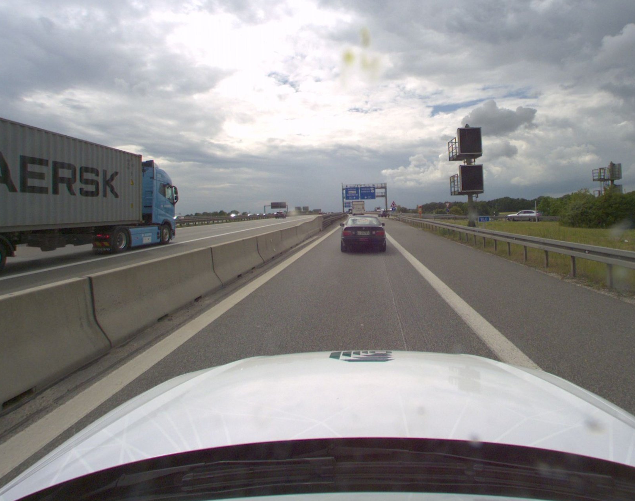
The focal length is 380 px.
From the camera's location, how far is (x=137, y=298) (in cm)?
553

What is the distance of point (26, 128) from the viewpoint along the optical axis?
36.2 ft

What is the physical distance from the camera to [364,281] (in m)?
8.06

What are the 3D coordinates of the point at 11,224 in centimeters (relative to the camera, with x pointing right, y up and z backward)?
(-782, 73, -1077)

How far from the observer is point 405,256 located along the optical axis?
1227cm

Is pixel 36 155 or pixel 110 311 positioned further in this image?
pixel 36 155

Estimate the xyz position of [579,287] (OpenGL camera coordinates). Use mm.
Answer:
(5027, -716, -6933)

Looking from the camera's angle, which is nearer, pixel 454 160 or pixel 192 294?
pixel 192 294

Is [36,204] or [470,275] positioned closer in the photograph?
[470,275]

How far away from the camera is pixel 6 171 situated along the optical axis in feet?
34.5

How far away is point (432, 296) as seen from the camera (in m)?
6.60

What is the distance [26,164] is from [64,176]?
151 centimetres

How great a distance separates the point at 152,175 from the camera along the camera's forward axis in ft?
59.4

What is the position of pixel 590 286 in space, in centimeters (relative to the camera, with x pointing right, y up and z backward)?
(546, -73, -720)

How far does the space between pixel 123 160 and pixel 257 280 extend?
33.0ft

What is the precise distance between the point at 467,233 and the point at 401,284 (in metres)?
11.2

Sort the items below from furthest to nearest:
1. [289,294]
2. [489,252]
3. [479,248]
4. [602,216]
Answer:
[602,216] > [479,248] > [489,252] > [289,294]

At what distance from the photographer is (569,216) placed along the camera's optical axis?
31.6 meters

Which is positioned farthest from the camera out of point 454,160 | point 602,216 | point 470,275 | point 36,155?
point 602,216

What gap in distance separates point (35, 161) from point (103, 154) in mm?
3286

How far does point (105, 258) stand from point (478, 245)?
46.7 feet

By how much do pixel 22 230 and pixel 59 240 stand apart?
2.38 m

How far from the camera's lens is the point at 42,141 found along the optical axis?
11.6 meters
